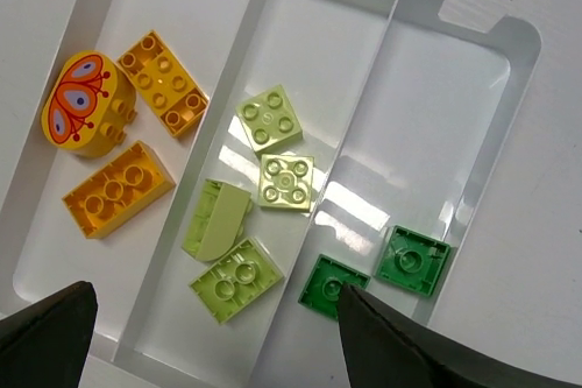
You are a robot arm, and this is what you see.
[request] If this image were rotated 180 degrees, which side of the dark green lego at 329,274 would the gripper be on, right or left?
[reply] Right.
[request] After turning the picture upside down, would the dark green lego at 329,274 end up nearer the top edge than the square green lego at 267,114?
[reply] Yes.
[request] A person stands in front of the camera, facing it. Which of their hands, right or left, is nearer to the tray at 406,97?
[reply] Left.
